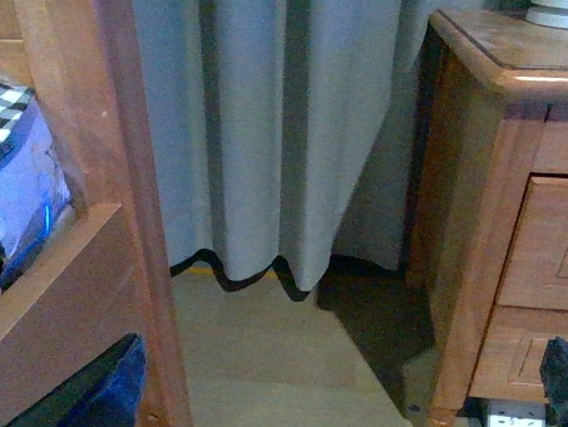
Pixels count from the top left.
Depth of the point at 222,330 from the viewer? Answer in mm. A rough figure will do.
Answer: 848mm.
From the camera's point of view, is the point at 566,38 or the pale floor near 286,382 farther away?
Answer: The pale floor near 286,382.
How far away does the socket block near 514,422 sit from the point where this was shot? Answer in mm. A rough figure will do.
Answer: 651mm.
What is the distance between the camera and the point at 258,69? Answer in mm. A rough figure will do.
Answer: 731mm.
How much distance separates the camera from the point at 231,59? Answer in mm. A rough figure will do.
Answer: 721mm.
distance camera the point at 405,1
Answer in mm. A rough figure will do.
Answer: 743mm.
